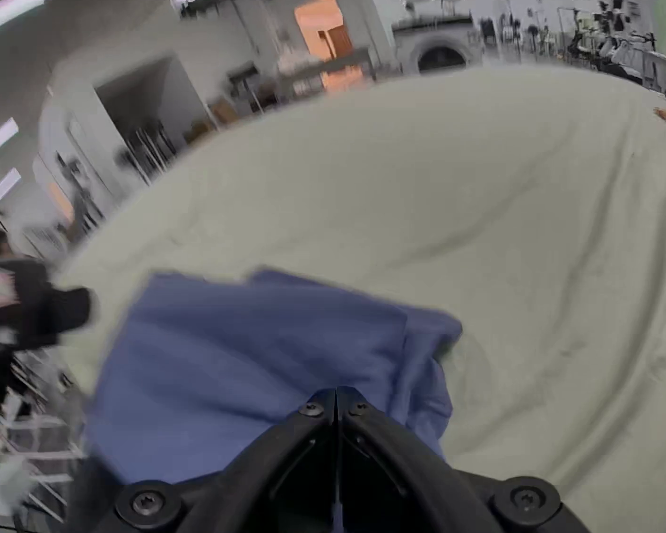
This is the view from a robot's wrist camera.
1. What depth would a depth sensor at the camera report for pixel 203,397? Measure in centimeters. Roughly is fine. Just the number.
17
2. What depth would a depth sensor at the camera report for pixel 453,181? Measure in centimeters. Roughly is fine. Just the number.
24
3. What depth would a depth sensor at the camera report for pixel 341,326? Measure in centimeters. Roughly is fine. Just the number.
18
4. What depth would a depth sensor at the camera report for pixel 500,256? Measure in centimeters. Roughly is fine. Just the number.
16
5. What depth would a depth sensor at the camera report for pixel 390,211? Measure in centimeters. Roughly is fine. Just the number.
24
6. What depth would a depth sensor at the camera report for pixel 496,380? Measure in centimeters. Roughly is fine. Just the number.
11
7. What's the camera depth reading for pixel 312,165? Measure in centimeters. Roughly is fine. Just the number.
38
8. Can you measure pixel 203,397 to pixel 312,165? Measure in centimeters. Roughly is fine. Just the number.
33
